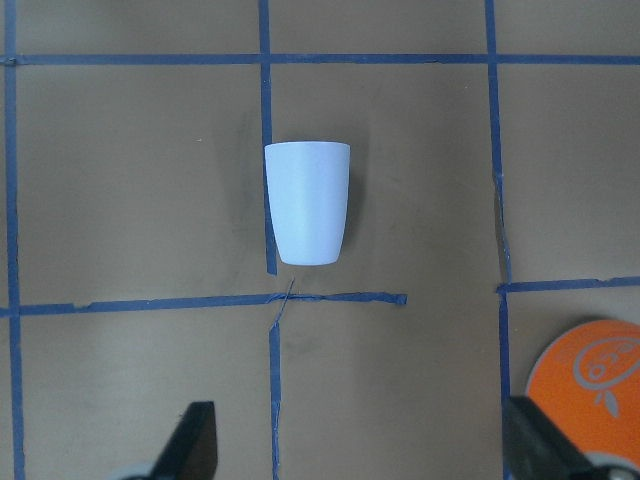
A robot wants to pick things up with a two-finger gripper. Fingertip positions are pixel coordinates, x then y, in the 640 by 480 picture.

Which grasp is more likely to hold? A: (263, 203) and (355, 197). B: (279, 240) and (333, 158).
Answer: A

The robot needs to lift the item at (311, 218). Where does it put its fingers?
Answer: [[258, 206], [357, 207]]

